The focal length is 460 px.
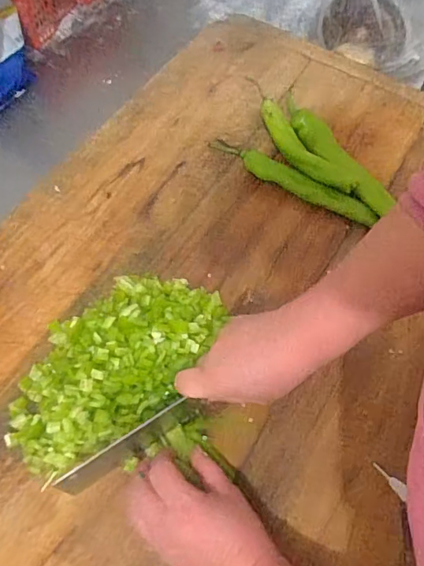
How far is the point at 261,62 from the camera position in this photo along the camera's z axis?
0.70 metres

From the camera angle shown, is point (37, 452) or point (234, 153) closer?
point (37, 452)

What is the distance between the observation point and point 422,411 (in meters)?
0.27

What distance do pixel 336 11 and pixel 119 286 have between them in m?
0.52

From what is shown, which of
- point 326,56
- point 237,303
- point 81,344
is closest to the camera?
point 81,344

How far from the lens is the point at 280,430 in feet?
1.54

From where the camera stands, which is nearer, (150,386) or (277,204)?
(150,386)

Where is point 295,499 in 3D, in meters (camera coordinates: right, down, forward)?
(0.081, 0.201, 0.440)

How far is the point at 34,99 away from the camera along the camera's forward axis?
78.1cm

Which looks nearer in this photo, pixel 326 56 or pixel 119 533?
pixel 119 533

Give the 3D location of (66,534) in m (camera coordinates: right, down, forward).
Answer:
(-0.125, 0.218, 0.423)

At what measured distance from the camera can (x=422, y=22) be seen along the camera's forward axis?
2.139 ft

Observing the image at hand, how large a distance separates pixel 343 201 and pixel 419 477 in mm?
383

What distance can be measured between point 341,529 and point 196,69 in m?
0.62

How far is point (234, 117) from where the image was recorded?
65.2 centimetres

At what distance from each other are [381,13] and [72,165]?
1.607ft

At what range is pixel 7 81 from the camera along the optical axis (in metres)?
0.76

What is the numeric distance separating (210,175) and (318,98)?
0.20 metres

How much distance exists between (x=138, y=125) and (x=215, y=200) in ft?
0.51

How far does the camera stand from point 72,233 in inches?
21.93

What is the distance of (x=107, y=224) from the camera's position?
1.857ft

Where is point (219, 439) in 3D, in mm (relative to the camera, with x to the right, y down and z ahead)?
(10, 153, 465)

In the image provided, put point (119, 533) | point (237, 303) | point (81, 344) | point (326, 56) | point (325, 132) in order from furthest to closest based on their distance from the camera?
1. point (326, 56)
2. point (325, 132)
3. point (237, 303)
4. point (81, 344)
5. point (119, 533)
